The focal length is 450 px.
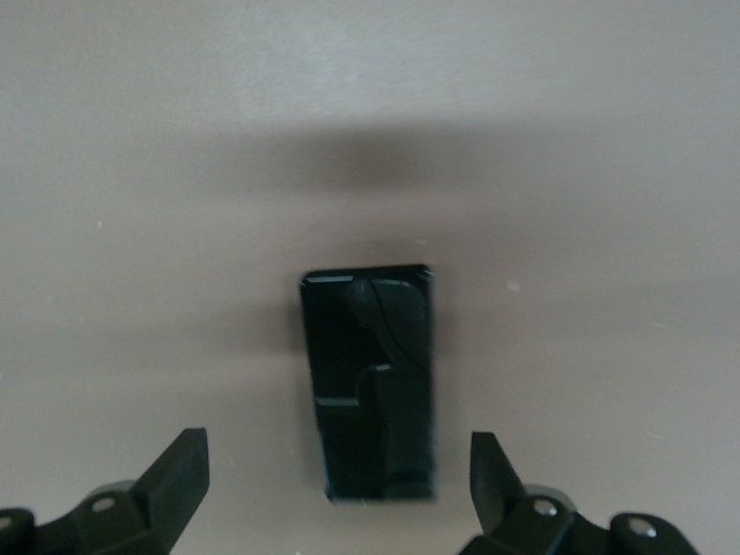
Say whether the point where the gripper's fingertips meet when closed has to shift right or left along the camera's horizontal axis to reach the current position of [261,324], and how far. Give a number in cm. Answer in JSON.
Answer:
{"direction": "left", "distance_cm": 5.4}

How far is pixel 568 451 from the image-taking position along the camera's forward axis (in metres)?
0.289

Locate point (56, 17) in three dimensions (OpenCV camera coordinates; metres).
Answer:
(-0.146, -0.121, 0.205)

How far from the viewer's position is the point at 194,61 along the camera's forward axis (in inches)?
8.33

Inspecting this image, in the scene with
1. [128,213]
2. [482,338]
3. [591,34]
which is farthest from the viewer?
[482,338]

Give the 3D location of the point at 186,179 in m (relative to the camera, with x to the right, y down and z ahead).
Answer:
(-0.097, -0.052, 0.232)

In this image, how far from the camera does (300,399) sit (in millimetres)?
279

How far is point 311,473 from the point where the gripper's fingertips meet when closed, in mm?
151

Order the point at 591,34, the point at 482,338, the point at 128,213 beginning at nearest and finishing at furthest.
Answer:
the point at 591,34, the point at 128,213, the point at 482,338

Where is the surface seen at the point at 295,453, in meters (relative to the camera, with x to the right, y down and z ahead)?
(-0.051, 0.114, 0.292)

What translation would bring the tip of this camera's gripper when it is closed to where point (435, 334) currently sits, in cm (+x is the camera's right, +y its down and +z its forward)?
(4.7, -2.7, 9.9)

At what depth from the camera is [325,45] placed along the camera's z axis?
8.23 inches

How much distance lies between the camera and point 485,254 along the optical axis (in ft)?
0.806

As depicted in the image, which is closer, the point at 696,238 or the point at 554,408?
the point at 696,238

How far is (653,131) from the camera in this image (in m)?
0.221

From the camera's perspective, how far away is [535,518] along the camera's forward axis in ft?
0.329

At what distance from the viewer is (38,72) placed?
0.213 metres

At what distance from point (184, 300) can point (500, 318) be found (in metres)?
0.182

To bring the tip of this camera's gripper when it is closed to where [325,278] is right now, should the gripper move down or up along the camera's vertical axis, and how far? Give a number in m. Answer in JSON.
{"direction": "up", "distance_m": 0.060}

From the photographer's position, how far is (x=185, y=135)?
0.734 ft

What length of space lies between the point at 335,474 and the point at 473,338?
0.121 m

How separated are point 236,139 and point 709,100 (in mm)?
233

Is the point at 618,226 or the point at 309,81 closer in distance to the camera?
the point at 309,81

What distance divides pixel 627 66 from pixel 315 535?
338 millimetres

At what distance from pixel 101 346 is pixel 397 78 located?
22.6cm

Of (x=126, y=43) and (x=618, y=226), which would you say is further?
(x=618, y=226)

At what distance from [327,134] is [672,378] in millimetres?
247
